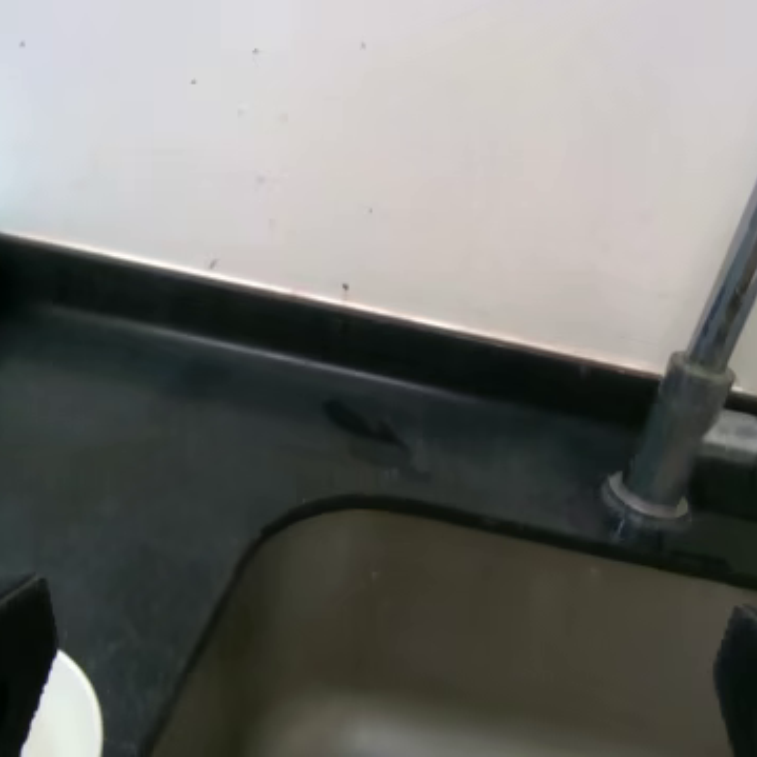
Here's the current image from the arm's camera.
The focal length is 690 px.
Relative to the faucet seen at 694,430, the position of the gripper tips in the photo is lower.
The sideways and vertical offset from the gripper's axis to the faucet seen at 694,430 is 166 mm to the right and 127 mm down.
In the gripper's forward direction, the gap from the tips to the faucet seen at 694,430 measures 259 mm.
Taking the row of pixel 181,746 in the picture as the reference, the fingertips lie above it.
